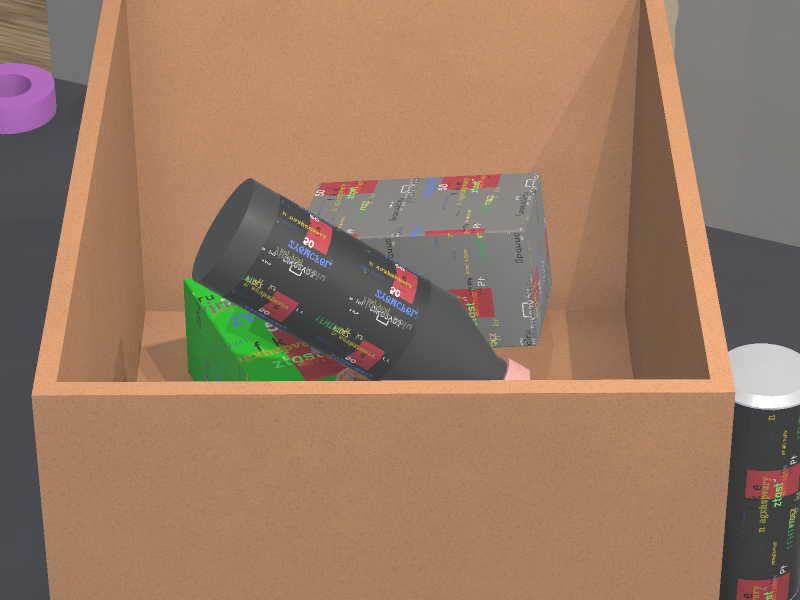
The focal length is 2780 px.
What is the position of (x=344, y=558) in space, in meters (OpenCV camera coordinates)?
(-0.025, 0.115, 1.235)

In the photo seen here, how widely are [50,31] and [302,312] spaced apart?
0.879 metres

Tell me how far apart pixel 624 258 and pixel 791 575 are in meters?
0.277

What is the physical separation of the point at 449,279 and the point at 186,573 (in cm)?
26.5

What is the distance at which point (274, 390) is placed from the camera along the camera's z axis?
46.78 inches

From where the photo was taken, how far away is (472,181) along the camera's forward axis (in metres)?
1.477

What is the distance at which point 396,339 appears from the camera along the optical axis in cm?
137.0

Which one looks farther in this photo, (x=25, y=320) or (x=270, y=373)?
(x=25, y=320)

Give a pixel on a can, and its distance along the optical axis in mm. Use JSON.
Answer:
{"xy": [763, 477], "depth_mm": 1354}

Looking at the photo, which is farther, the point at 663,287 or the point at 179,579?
the point at 663,287

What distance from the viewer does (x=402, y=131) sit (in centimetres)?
156.5

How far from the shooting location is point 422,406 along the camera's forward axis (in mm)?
1190

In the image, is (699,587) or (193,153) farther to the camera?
(193,153)

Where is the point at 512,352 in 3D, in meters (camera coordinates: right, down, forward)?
(0.064, 0.030, 1.595)

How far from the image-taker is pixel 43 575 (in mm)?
1432

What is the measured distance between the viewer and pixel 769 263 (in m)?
1.679

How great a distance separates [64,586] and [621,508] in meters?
0.251

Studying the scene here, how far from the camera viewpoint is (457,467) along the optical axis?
1208 millimetres
